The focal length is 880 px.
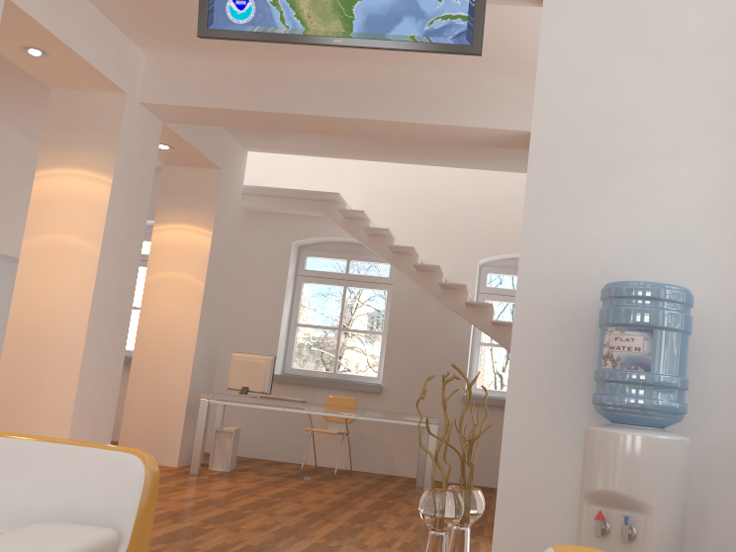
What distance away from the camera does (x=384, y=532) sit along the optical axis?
6.03 metres

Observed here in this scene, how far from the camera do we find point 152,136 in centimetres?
741

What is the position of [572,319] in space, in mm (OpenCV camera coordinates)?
(911, 192, 3872)

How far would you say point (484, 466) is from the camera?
10062mm

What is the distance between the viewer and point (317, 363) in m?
12.7

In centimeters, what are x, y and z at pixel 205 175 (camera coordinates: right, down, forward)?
(-166, -103, 909)

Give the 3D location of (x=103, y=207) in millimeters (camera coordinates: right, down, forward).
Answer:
(-2001, -523, 6782)

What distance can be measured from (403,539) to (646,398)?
290cm

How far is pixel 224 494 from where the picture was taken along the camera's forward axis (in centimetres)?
714

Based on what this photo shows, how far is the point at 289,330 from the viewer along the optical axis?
1105 cm

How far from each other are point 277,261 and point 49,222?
421cm

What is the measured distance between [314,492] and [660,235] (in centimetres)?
487

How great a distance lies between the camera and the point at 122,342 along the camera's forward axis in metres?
7.25

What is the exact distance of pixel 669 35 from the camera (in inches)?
157

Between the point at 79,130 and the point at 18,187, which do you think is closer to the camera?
the point at 79,130

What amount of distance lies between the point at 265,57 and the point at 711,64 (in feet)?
12.6

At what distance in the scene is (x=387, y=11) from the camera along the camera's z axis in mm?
4122

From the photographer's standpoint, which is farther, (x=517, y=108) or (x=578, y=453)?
(x=517, y=108)

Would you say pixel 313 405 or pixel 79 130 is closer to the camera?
pixel 79 130

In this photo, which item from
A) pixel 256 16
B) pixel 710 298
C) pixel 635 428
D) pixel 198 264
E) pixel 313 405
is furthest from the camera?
pixel 198 264

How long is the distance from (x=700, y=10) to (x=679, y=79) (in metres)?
0.35

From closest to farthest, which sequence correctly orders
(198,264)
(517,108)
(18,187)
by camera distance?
(517,108) → (198,264) → (18,187)

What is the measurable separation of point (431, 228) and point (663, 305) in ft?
23.7
